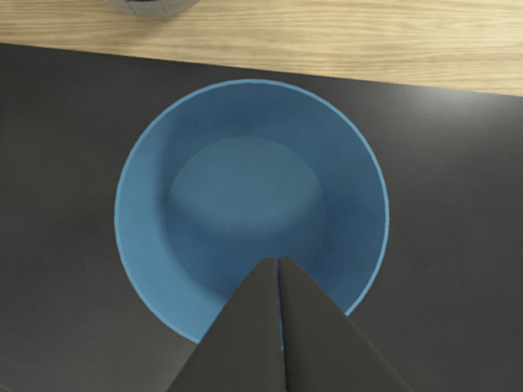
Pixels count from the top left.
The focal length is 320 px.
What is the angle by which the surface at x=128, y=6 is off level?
~74°

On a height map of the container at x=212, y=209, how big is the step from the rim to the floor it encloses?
~75 mm

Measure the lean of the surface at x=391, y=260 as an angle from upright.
~90°

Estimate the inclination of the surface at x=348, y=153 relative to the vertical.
~2°

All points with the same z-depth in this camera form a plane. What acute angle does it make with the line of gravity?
~83°

